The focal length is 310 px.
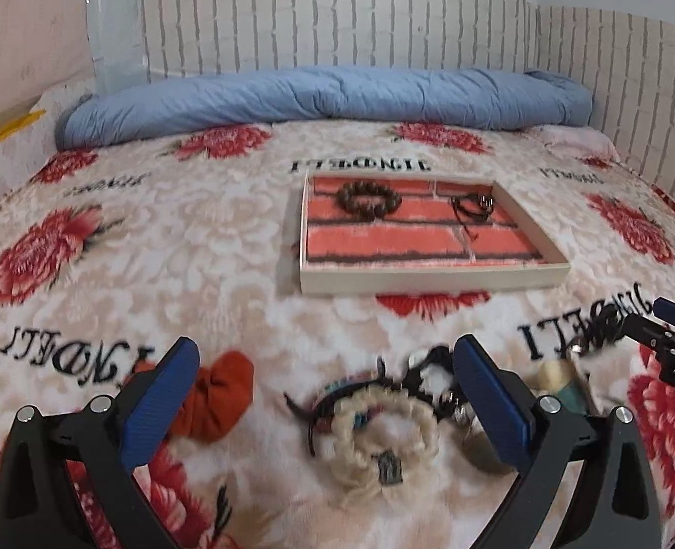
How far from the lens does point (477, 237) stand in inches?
15.54

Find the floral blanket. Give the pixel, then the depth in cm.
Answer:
(204, 234), 37.7 cm

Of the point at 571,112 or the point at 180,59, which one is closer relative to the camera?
the point at 571,112

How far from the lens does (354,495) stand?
15.8 cm

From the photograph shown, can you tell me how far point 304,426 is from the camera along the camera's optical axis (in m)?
0.205

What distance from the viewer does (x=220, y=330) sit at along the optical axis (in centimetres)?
26.9

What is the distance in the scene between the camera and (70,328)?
0.241 m

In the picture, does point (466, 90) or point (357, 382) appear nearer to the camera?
point (357, 382)

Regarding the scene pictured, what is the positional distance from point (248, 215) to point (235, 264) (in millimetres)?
109

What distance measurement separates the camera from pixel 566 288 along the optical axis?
31.9cm

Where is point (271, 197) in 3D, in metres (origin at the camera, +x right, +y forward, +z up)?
(-0.101, 0.461, 0.118)

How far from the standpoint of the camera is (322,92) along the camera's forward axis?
2.554 ft

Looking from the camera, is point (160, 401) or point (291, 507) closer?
point (160, 401)

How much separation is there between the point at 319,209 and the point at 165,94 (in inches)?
29.29

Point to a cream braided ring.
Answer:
[384, 441]

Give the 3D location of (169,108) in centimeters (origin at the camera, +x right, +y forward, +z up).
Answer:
(-49.3, 72.4, 48.3)

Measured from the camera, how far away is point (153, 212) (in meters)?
0.424

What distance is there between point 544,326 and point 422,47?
1.276 m

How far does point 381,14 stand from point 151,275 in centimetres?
128.3
